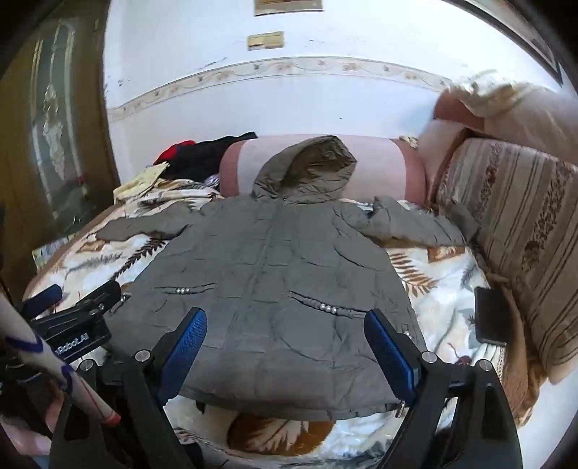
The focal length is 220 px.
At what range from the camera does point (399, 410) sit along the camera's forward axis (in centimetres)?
20.2

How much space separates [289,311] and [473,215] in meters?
0.602

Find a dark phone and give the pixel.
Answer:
(493, 318)

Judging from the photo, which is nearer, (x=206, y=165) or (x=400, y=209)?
(x=400, y=209)

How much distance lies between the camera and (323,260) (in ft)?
1.422

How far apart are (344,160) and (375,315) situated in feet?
2.101

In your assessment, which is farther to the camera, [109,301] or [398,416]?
[398,416]

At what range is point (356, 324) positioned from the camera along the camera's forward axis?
30.0 centimetres

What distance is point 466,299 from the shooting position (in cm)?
33.5

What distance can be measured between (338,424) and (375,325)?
21.2 cm

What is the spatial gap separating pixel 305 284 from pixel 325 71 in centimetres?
94.8

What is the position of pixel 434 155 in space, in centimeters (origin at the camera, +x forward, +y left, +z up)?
(67.1, -58.4, 36.7)

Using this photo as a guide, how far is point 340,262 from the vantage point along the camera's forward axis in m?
0.425

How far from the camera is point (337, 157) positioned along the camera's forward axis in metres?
0.649

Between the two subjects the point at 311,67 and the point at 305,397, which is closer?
the point at 305,397

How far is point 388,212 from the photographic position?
490 mm

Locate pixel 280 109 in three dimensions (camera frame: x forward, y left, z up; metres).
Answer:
(0.892, 0.024, 0.655)

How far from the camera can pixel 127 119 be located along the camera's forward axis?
37.98 inches
